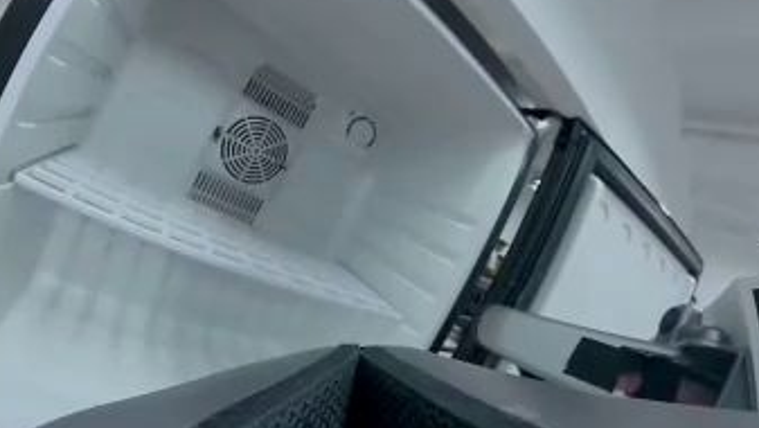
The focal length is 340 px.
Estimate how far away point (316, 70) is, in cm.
41.1
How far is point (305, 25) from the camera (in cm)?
32.1
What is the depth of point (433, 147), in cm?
41.3
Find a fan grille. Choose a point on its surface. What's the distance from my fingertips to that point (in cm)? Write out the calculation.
Where the fingertips would meet: pixel (373, 337), depth ~ 11.0 cm
Fan grille: pixel (255, 145), depth ~ 39.2 cm
Forward = object depth - fingertip depth = 39.2 - 11.0 = 28.2 cm
Right of the fingertips ~ -11.9 cm
Down from the fingertips ~ -9.6 cm
Distance = sqrt(forward**2 + right**2 + down**2) = sqrt(28.2**2 + (-11.9)**2 + (-9.6)**2) = 32.1 cm
